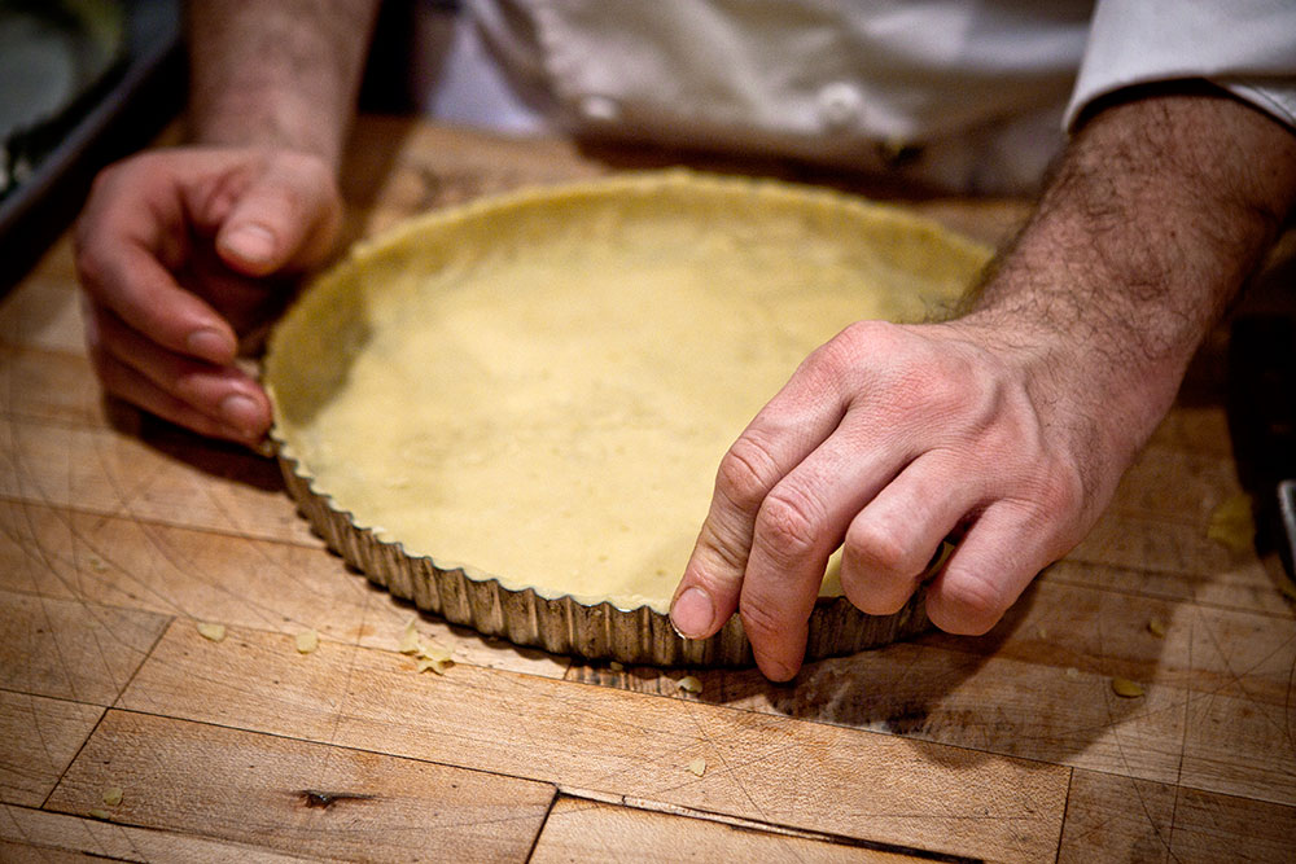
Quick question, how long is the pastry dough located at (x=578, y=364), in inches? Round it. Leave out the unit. 10
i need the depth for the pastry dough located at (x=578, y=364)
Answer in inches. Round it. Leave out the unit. 21
